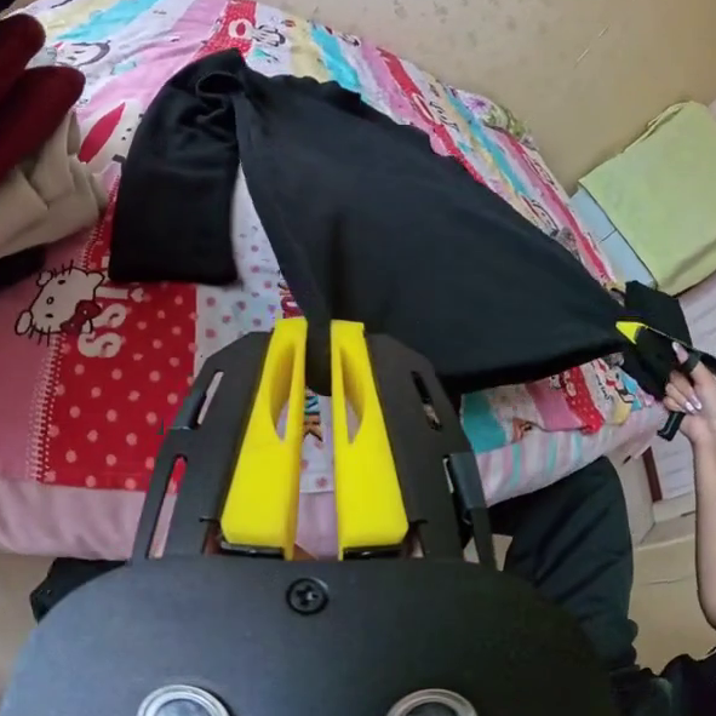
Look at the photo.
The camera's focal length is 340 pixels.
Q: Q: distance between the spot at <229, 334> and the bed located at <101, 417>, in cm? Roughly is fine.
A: Roughly 13cm.
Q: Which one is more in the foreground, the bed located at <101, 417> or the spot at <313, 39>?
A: It looks like the bed located at <101, 417> is nearer.
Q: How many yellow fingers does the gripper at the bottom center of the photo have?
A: It has two yellow fingers.
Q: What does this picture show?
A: A black gripper with yellow fingers is in front of a black garment spread over a bed with a colorful cover, while a person's hand is at the garment's far right end.
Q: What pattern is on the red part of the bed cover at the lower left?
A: It has light pink polka dots.
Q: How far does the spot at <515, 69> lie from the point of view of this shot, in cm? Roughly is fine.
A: I'd estimate 134cm.
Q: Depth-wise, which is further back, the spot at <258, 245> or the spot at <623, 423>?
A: The spot at <623, 423> is further away.
